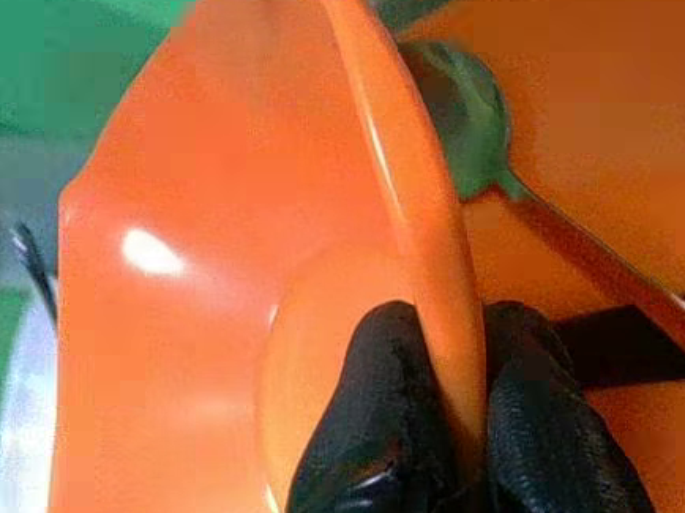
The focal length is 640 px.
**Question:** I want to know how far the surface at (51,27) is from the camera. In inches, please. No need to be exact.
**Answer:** About 14 inches.

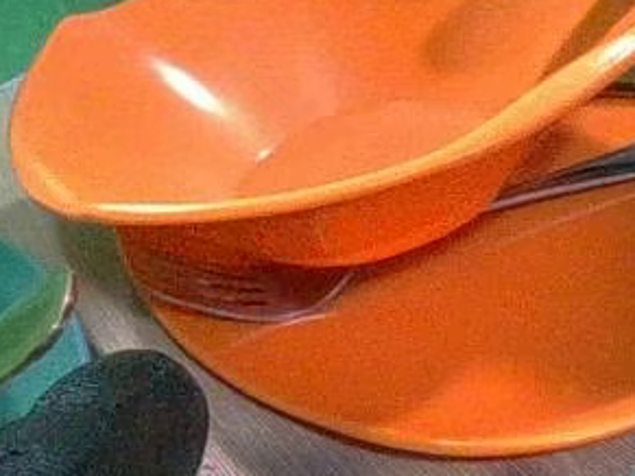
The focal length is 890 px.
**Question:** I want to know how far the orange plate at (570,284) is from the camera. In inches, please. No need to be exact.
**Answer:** About 9 inches.

